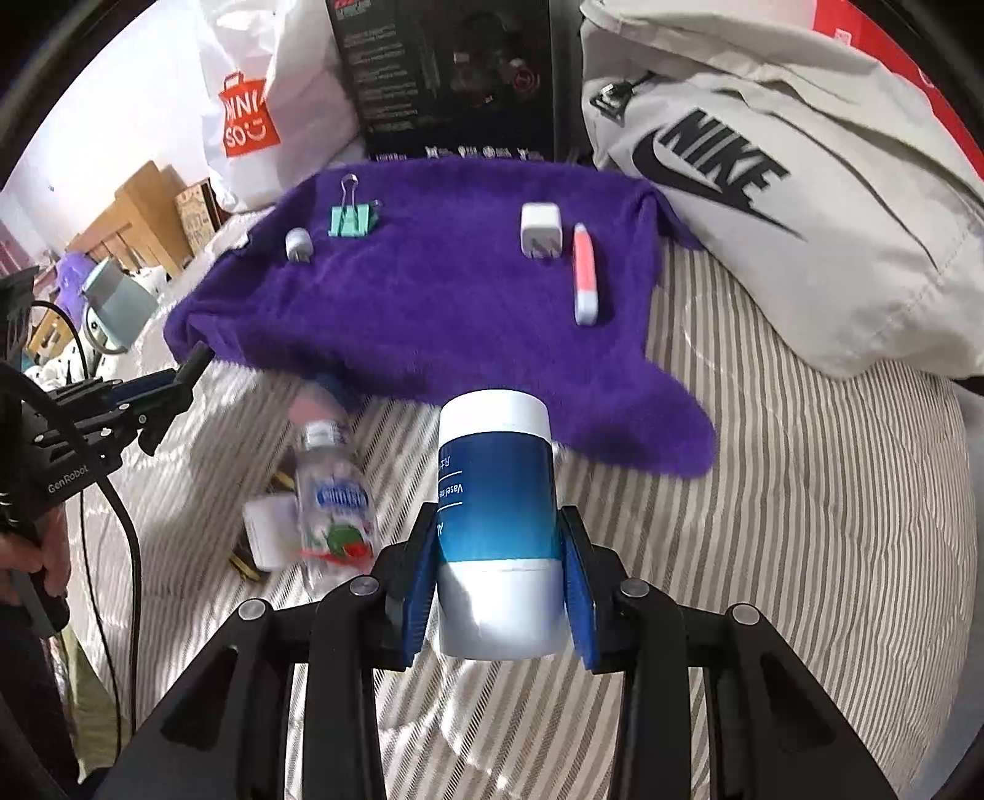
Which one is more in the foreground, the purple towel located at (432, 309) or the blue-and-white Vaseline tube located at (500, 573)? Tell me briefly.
Should be the blue-and-white Vaseline tube.

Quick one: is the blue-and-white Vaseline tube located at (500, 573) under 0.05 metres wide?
Yes

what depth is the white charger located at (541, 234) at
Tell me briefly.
Depth: 0.224 metres.

